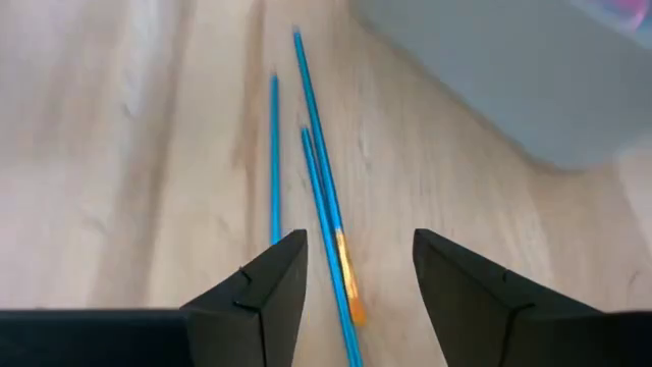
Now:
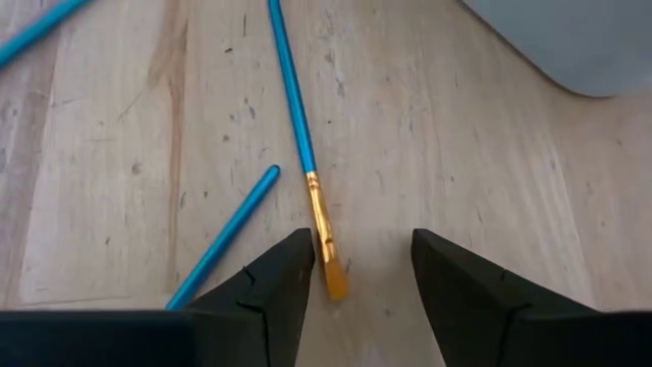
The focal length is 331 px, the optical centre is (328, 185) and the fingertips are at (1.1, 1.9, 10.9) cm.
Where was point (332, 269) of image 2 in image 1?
[355, 302]
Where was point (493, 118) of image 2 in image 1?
[485, 187]
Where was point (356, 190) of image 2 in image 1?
[376, 244]
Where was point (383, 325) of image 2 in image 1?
[400, 347]
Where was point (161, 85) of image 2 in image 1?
[240, 166]
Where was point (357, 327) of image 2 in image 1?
[380, 346]
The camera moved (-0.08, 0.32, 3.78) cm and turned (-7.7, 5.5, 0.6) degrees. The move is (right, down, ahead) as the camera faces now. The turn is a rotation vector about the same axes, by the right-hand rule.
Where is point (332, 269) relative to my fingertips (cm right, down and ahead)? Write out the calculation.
Same point in image 1: (355, 302)
Lens distortion: small
With the camera's turn undone = (355, 302) rotated by (7.7, -5.5, -0.6) degrees = (324, 254)
Disparity in y = 254 - 269 = -15 px
Pixels from centre = 254 - 185 = 69 px
Depth = (focal length · move down - pixels from centre · move ahead) / disparity = (331 · 0.32 - 69 · 3.78) / (-15) = (105.92 - 260.82) / (-15) = -154.9 / (-15) = 10.3 cm
Right of the camera = (x - centre x) · depth / focal length = (332 - 328) · 10.3 / 331 = 0.1 cm
Down from the camera = (y - centre y) · depth / focal length = (269 - 185) · 10.3 / 331 = 2.6 cm
From the fingertips = (right, down, depth) - fingertips = (0.1, 2.6, 10.3) - (1.1, 1.9, 10.9) = (-1.0, 0.7, -0.6) cm
Is that point where the fingertips would close? yes
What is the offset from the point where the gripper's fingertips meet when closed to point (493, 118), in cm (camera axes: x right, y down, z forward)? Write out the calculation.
Same point in image 1: (485, 187)
Lens distortion: small
With the camera's turn undone = (485, 187) rotated by (7.7, -5.5, -0.6) degrees = (449, 142)
Disparity in x = 449 - 493 = -44 px
Pixels from centre = 449 - 328 = 121 px
Depth = (focal length · move right - pixels from centre · move ahead) / disparity = (331 · (-0.08) - 121 · 3.78) / (-44) = (-26.48 - 457.38) / (-44) = -483.86 / (-44) = 11.0 cm
Right of the camera = (x - centre x) · depth / focal length = (493 - 328) · 11.0 / 331 = 5.5 cm
Down from the camera = (y - centre y) · depth / focal length = (118 - 185) · 11.0 / 331 = -2.2 cm
From the fingertips = (right, down, depth) - fingertips = (5.5, -2.2, 11.0) - (1.1, 1.9, 10.9) = (4.4, -4.1, 0.1) cm
Is that point where the fingertips would close? no
